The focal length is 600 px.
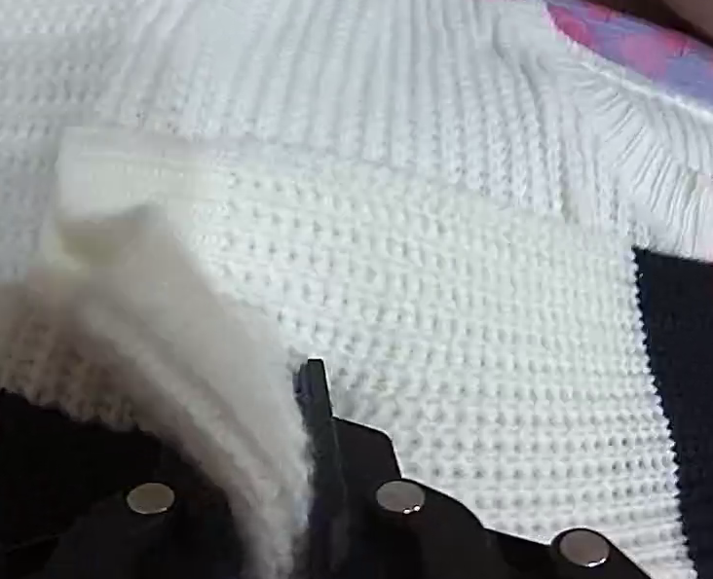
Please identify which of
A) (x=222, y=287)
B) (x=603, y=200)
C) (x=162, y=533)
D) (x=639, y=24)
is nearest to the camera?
(x=162, y=533)

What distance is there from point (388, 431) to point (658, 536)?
72 millimetres

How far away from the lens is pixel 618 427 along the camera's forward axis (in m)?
0.13

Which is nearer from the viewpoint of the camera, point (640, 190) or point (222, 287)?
point (222, 287)

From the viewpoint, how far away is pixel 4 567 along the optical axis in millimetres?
65

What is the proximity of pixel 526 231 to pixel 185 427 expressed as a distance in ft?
0.30

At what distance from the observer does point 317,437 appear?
100mm

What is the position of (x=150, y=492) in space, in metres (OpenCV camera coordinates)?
(-0.030, 0.031, 0.082)

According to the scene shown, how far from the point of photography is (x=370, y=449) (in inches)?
3.89

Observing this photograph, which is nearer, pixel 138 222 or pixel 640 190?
pixel 138 222

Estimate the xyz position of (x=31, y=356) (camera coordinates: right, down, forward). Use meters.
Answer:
(-0.056, 0.013, 0.094)

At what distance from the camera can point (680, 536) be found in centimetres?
11.9

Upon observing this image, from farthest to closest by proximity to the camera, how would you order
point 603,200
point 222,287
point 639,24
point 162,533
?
point 639,24, point 603,200, point 222,287, point 162,533

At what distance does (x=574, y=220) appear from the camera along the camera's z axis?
149 millimetres

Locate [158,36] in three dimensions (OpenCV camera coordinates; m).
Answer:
(-0.047, -0.061, 0.131)

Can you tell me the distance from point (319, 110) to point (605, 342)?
0.289ft

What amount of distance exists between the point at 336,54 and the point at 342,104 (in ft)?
0.06

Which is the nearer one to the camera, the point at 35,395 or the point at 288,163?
the point at 35,395

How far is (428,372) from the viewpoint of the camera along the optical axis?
117 millimetres

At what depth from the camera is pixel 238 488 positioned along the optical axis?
0.300 feet

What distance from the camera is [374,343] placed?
0.12 meters
